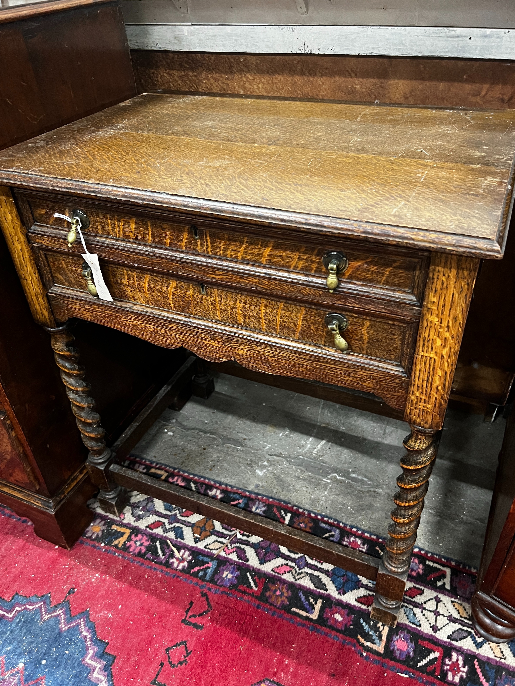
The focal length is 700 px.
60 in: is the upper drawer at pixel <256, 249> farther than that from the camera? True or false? false
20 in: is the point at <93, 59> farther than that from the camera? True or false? true
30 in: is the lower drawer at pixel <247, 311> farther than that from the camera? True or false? true
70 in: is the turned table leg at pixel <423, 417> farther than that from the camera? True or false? false
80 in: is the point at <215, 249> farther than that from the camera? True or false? false
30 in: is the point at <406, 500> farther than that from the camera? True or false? true
